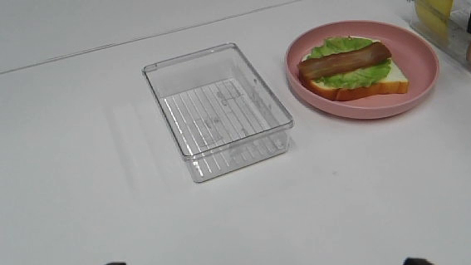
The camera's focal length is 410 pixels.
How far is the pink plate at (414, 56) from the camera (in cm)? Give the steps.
Real size ≈ 20.3 cm
Edges: (286, 69), (438, 69)
Size in the image = 438 - 286 = 152 px
Distance = focal length * real size / size in the image = 410 * 20.3 / 152 = 54.8 cm
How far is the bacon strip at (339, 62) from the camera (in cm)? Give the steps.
Real size ≈ 12.8 cm
Edges: (300, 72), (389, 50)
Size in the image = sqrt((389 - 300)^2 + (72 - 50)^2) = 92 px
Distance = focal length * real size / size in the image = 410 * 12.8 / 92 = 57.0 cm
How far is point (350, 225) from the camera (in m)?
0.430
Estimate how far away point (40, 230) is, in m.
0.437
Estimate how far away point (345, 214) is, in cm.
43.9
